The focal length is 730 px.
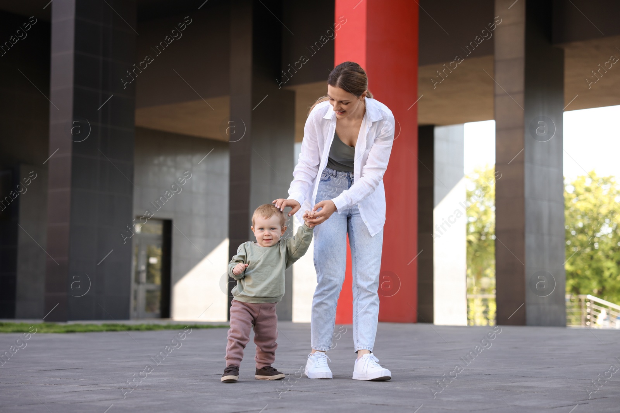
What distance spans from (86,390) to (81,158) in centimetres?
947

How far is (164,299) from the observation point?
68.9 ft

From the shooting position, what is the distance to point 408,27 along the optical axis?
1167 centimetres

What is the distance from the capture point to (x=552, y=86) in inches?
503

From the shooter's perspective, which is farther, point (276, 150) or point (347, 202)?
point (276, 150)

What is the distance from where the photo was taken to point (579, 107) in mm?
18125

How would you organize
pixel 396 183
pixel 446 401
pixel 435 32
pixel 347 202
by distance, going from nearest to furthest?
pixel 446 401, pixel 347 202, pixel 396 183, pixel 435 32

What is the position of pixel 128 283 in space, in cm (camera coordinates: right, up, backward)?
(-316, -135, -1279)

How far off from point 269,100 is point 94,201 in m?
4.58

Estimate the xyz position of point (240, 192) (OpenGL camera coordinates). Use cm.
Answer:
(-140, 28, -1485)

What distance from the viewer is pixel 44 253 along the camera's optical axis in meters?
17.0

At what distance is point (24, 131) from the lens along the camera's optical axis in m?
16.7

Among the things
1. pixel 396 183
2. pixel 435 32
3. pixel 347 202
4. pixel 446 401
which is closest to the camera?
pixel 446 401

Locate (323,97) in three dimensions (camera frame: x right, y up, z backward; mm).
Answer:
(81, 643, -4316)

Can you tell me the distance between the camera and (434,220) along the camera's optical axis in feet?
66.0

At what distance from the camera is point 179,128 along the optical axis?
20812 millimetres

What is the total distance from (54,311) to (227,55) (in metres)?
7.05

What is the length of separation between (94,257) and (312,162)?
899cm

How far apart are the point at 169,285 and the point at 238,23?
880cm

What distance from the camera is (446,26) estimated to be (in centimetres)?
1389

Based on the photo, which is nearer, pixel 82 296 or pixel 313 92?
pixel 82 296

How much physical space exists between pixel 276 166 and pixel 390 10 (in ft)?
16.2

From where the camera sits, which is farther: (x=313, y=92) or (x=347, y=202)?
(x=313, y=92)
